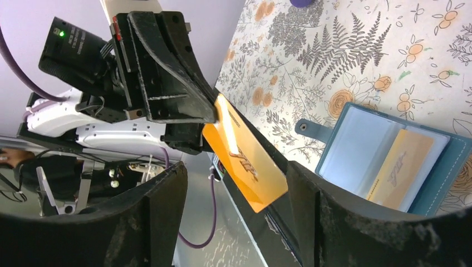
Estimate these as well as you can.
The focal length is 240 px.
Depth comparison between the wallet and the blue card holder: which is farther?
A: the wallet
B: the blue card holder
A
